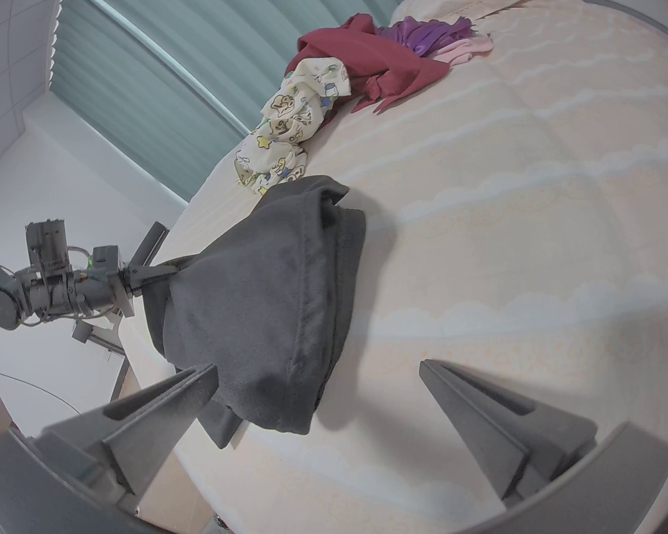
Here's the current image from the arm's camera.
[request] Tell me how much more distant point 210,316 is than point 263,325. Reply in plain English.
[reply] By about 2.9cm.
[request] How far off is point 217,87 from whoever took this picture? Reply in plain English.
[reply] Approximately 122.7cm.
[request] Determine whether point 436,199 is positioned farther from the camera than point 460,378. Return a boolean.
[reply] True
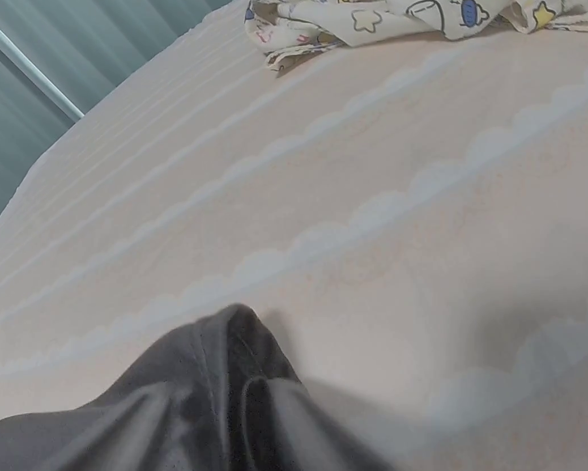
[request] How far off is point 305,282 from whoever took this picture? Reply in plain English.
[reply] Approximately 11.9cm.
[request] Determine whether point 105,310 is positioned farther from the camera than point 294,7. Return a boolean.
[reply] False
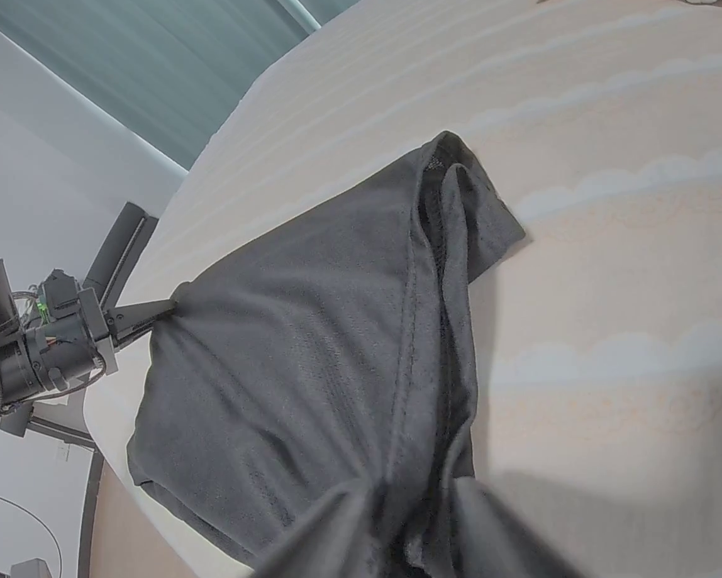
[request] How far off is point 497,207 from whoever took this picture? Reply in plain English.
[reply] Approximately 13.9cm.
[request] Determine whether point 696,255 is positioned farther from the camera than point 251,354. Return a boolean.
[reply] False
